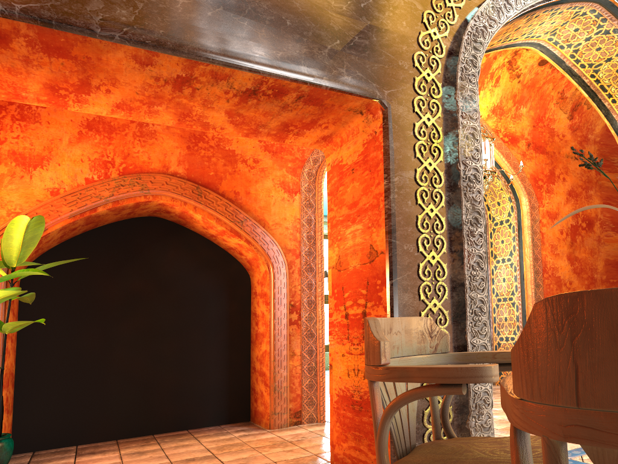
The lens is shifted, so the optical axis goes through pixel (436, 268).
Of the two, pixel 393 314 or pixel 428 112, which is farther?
pixel 428 112

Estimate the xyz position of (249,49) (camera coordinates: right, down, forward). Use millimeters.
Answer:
(-1142, -1335, 3136)

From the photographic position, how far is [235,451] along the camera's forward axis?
16.6 ft

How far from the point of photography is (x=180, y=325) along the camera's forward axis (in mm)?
6371

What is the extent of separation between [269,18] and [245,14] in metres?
0.14

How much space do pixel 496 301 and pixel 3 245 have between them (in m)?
6.86

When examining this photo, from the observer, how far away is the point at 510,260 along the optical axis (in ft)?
29.4

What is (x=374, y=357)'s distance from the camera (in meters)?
1.71

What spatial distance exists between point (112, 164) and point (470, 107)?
13.1ft

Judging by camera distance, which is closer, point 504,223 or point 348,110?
point 348,110

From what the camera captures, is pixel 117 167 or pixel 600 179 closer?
pixel 117 167

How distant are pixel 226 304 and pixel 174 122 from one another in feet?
11.0

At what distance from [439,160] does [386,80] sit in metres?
0.68

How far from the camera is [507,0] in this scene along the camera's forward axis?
4.29 m

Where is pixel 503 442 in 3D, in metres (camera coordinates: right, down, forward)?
(0.29, 0.67, 2.00)

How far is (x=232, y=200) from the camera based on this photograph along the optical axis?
610cm

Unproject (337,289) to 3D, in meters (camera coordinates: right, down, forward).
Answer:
(-0.78, 0.17, 4.24)

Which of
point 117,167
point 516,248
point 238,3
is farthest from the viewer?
point 516,248

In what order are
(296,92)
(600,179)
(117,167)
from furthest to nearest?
(600,179) > (117,167) > (296,92)

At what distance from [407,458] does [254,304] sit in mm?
5400

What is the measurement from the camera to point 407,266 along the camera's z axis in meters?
3.59

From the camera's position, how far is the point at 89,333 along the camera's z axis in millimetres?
5853

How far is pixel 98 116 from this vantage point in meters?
5.43
